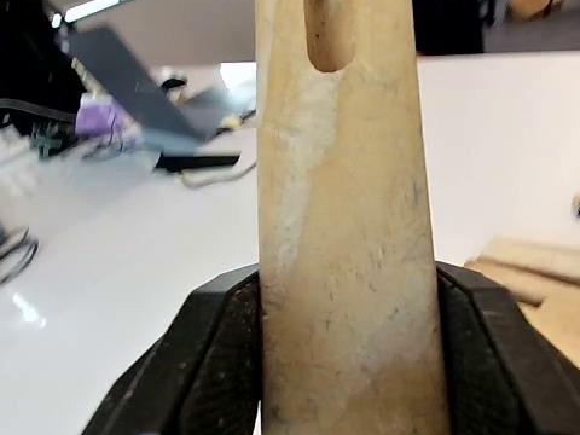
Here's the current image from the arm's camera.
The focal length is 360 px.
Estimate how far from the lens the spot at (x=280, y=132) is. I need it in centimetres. 8.9 cm
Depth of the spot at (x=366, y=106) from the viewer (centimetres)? 8.6 cm
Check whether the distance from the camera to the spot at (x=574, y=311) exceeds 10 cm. yep
